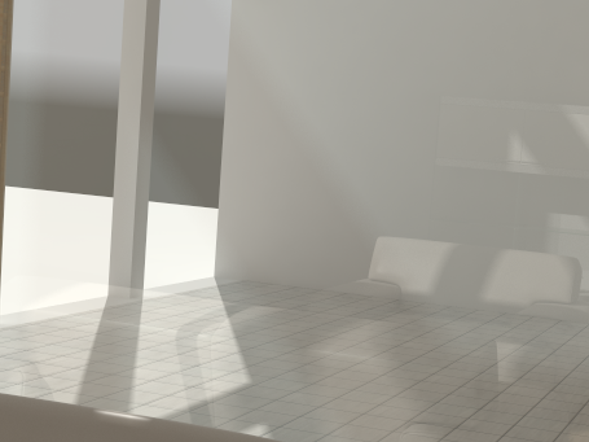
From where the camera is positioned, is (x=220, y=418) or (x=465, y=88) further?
(x=220, y=418)

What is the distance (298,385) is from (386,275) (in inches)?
15.0

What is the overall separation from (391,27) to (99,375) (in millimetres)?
1247

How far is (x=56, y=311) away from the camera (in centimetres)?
327

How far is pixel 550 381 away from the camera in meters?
2.71

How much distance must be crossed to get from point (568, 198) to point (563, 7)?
0.45 m

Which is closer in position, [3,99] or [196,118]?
[196,118]

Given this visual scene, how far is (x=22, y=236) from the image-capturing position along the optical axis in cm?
330

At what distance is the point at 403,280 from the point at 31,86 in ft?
3.89

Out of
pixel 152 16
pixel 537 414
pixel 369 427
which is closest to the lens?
pixel 537 414

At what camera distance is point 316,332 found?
2.96m

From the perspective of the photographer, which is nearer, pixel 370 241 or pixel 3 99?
pixel 370 241

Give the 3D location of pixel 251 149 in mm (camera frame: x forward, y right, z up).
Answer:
(3011, -108, 183)

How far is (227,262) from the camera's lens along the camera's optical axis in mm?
3054

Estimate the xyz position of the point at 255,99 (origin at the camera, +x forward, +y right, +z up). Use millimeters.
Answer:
(3000, -97, 313)

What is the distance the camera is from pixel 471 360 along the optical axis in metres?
2.79

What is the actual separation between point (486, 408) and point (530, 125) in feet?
2.30

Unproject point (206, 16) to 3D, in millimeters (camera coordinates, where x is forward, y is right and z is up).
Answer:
(3048, -224, 530)

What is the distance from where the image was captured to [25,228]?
130 inches

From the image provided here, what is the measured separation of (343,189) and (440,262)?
312 mm

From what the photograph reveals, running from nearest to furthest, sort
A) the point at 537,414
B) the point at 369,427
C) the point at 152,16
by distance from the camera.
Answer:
the point at 537,414 < the point at 369,427 < the point at 152,16

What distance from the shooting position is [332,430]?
2.95 meters

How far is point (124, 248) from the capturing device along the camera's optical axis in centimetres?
318
